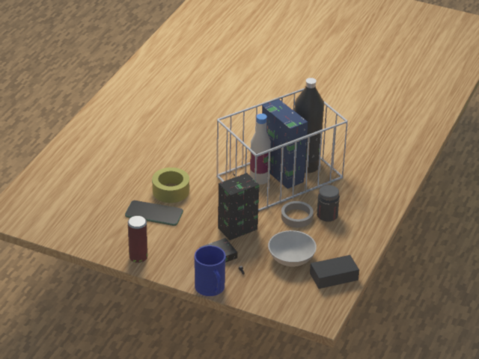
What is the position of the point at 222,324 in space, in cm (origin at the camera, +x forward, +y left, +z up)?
(445.2, 5.6, -48.3)

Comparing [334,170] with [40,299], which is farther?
[40,299]

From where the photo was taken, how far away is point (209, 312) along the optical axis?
4.499 m

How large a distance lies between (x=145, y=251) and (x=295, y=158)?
528 mm

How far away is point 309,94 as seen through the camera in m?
3.966

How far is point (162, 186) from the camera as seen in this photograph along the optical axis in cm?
397.4

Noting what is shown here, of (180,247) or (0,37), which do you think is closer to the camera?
(180,247)

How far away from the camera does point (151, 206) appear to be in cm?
396.1

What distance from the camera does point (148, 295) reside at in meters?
4.561

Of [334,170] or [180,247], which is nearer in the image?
[180,247]

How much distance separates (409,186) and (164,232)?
769 mm

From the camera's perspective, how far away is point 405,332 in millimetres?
4440

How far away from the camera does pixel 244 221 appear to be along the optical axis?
3848mm

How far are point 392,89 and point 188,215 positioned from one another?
0.947 meters

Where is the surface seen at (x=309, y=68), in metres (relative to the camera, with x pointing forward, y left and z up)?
(4.582, -0.239, 0.380)

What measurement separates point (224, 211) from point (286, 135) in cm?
31.0

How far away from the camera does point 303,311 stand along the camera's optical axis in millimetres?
3632
